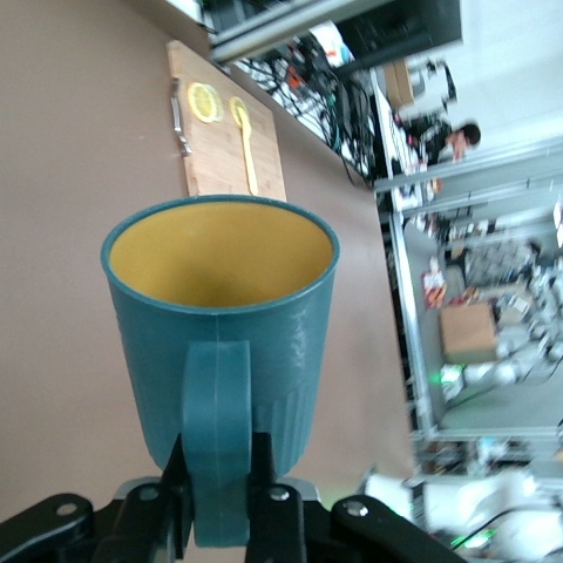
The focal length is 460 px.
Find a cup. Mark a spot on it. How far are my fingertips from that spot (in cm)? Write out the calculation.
Where the fingertips would meet: at (223, 458), depth ~ 16.4 cm
Cup: at (221, 278), depth ~ 19.2 cm
Ahead = object depth - fingertip depth = 19.2 - 16.4 = 2.8 cm
Right of the fingertips ~ -0.3 cm
Down from the fingertips ~ -6.5 cm
Straight-line distance = sqrt(ahead**2 + right**2 + down**2) = sqrt(2.8**2 + (-0.3)**2 + (-6.5)**2) = 7.1 cm
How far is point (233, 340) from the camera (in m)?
0.13
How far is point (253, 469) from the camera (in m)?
0.13
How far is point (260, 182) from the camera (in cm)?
83.8
